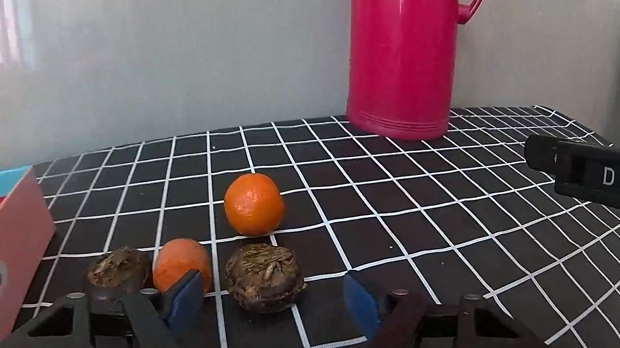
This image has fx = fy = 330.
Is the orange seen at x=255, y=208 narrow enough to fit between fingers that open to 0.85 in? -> no
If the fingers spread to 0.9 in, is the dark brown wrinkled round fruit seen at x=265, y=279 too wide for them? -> yes
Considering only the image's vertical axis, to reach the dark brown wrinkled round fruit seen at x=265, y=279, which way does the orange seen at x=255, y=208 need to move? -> down
